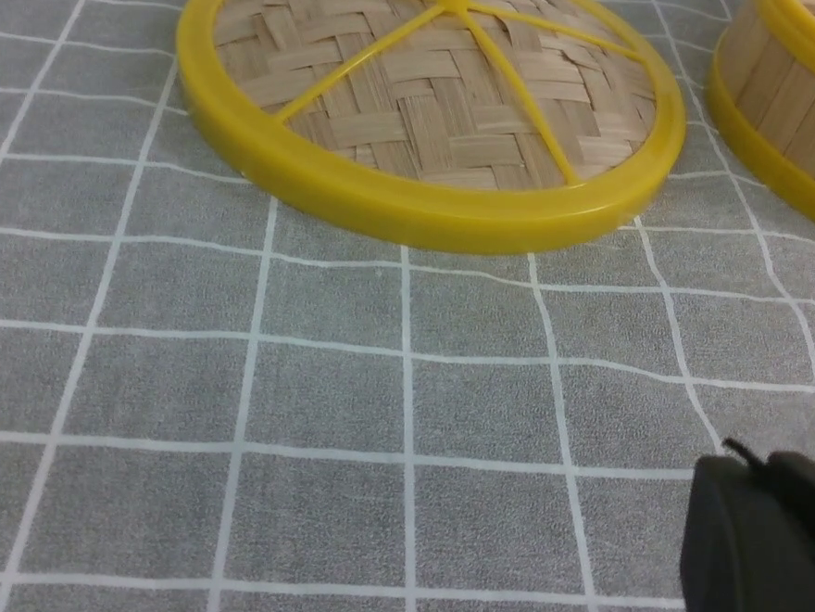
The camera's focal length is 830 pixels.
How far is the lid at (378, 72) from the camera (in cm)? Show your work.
Actual size ≈ 18.8 cm
Opposite edges: (223, 66), (652, 83)
Size in the image = √((652 − 223)² + (83 − 66)²) = 429 px
Depth = focal length × actual size / size in the image = 830 × 18.8 / 429 = 36.4 cm
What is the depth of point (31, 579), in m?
0.196
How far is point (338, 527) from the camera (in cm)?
21.9
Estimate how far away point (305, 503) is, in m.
0.222
